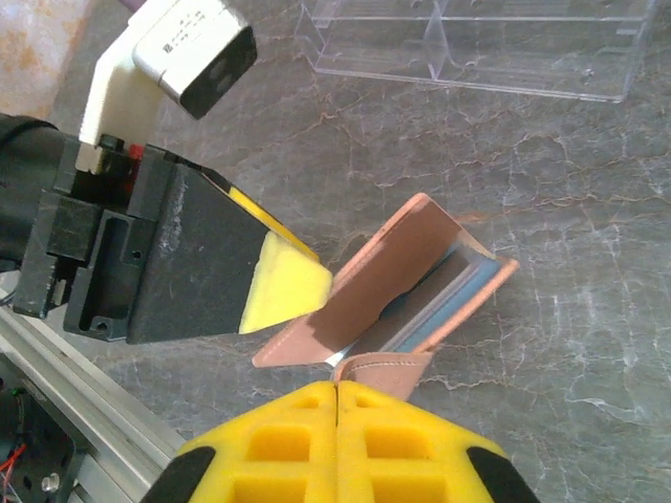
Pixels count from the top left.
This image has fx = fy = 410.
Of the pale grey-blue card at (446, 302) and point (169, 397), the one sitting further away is point (169, 397).
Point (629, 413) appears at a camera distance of 165 mm.
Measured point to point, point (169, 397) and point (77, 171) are 213 mm apart.
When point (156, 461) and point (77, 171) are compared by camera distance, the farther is point (156, 461).
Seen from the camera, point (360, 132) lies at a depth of 267 mm.
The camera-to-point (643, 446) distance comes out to 160 mm.
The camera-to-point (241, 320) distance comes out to 135 mm.
